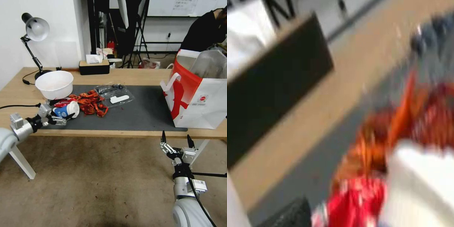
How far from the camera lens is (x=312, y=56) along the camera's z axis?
60.7 centimetres

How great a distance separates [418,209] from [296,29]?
47.3 cm

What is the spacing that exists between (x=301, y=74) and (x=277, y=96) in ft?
0.155

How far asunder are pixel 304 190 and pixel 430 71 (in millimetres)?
167

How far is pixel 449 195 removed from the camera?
0.465 feet

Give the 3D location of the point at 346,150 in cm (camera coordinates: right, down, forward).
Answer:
(0.8, 3.1, 40.3)

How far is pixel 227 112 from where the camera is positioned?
54.0cm

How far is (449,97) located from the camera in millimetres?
318

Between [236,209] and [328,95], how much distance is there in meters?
0.276

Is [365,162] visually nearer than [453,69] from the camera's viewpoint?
Yes

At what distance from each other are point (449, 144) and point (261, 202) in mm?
241

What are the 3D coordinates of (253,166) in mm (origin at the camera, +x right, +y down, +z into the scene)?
(-109, 54, 509)

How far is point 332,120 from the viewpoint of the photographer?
0.486 metres

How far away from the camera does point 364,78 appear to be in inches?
21.03

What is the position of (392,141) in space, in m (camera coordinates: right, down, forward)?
(0.044, 0.018, 0.306)

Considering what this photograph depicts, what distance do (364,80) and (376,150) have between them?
0.231 metres

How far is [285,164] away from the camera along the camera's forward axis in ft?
1.511

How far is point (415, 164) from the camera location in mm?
153

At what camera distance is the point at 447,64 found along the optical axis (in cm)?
39.3
